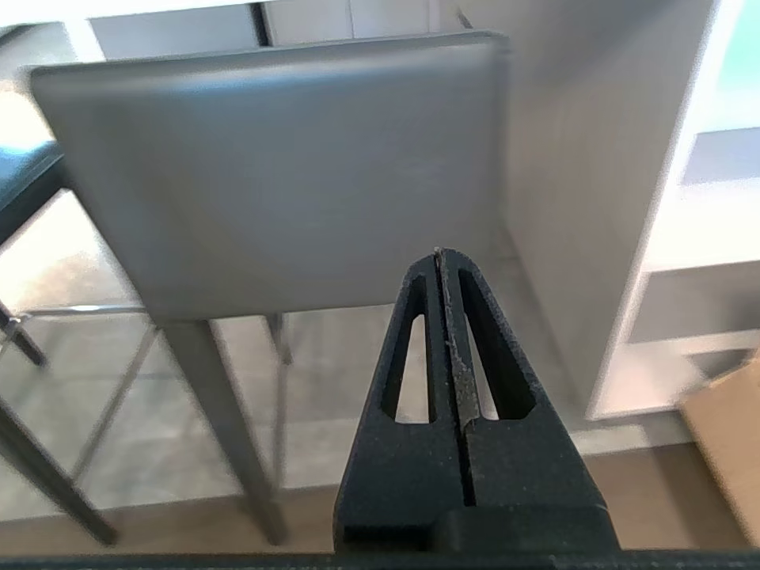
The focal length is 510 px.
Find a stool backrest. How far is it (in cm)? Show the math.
Position in the image: (281, 169)
Opposite edges: (79, 197), (503, 161)
Span in the image = sqrt((503 - 79)**2 + (197 - 161)**2) = 426 px
Actual span ~ 35.8 cm
Distance from the camera = focal length * actual span / span in the image = 510 * 35.8 / 426 = 42.9 cm
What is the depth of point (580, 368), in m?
0.89
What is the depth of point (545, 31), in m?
0.88
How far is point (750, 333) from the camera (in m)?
0.97
